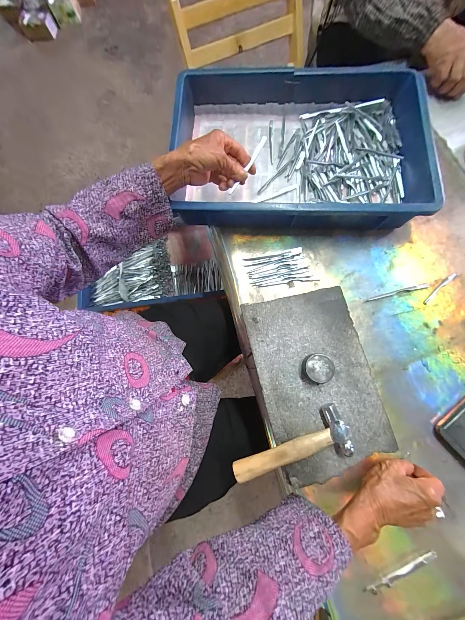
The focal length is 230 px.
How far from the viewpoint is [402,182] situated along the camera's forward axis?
42.7 cm

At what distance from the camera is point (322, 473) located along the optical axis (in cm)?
29.6

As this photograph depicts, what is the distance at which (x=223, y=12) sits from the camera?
2.414 feet

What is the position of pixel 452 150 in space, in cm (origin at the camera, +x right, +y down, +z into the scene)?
(44.1, -31.9, 46.0)

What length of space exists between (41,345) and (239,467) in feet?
0.84

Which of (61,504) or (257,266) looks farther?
(257,266)

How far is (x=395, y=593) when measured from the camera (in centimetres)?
31.3

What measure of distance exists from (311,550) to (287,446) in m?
0.10

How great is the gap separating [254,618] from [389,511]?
18.2 cm

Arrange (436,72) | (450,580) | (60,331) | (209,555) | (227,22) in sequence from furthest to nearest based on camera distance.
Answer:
1. (227,22)
2. (436,72)
3. (450,580)
4. (209,555)
5. (60,331)

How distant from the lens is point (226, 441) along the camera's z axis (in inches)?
17.52

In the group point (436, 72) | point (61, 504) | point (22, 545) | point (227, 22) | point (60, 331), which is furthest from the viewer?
point (227, 22)

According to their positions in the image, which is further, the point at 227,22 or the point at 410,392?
the point at 227,22

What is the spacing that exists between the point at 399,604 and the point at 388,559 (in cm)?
5.6

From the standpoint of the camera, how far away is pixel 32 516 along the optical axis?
0.14 meters

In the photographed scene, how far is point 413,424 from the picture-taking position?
354 millimetres

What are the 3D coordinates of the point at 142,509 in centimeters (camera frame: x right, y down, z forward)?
(-8.7, 19.2, 22.1)

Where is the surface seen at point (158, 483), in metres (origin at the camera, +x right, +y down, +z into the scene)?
(-0.078, 0.182, 0.241)

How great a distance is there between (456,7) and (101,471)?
3.897 ft

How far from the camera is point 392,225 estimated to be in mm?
405

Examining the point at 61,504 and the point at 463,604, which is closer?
the point at 61,504

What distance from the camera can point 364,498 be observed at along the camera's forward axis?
279 millimetres

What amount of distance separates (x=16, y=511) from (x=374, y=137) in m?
0.68
